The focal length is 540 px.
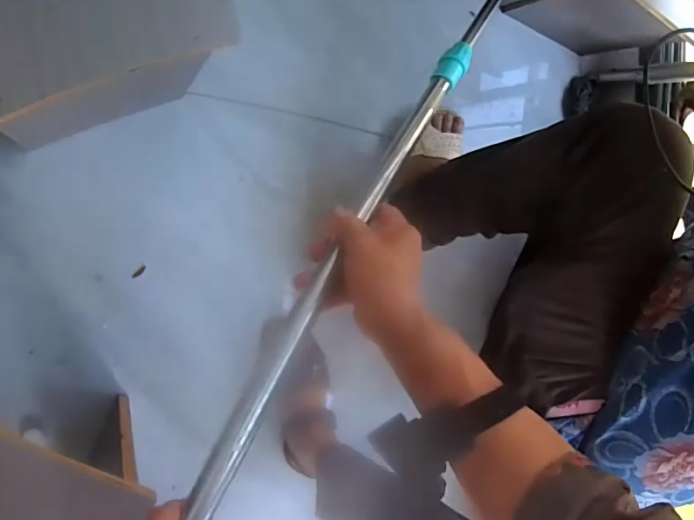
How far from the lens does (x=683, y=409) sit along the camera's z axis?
16.73 inches

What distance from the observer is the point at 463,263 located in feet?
3.09

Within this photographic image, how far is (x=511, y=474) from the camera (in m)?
0.31

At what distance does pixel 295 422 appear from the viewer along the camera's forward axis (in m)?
0.77

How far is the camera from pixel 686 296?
456 mm

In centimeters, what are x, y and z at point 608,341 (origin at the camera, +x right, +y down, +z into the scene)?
(25.5, 7.1, 47.7)

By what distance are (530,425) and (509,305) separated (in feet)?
0.71

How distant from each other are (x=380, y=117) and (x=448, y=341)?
54.4cm

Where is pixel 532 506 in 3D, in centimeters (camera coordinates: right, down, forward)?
(11.5, 14.8, 29.1)

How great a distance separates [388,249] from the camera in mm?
393

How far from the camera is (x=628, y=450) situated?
46.1 centimetres

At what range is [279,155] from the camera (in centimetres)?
77.5

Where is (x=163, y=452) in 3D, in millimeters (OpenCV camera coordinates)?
(-280, 281, 738)

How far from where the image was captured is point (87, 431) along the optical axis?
68.8cm

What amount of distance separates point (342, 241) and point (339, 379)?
0.42 m
